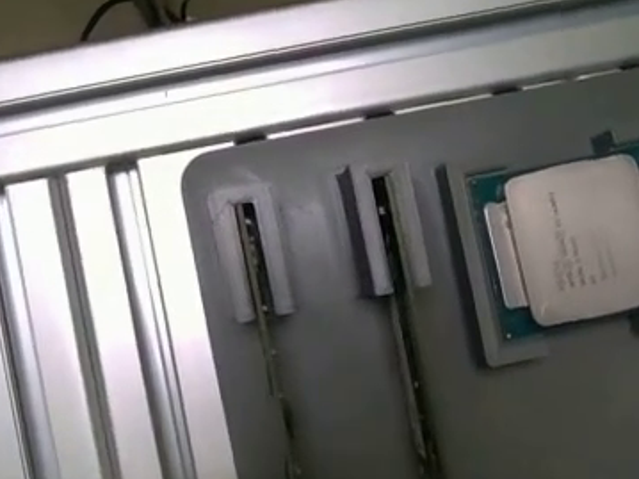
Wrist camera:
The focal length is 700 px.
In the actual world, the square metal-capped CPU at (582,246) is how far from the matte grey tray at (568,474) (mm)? 66
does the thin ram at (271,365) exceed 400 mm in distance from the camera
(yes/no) No.
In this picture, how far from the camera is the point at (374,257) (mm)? 182
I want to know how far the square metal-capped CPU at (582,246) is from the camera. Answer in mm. 198
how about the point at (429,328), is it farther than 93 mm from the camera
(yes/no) Yes.
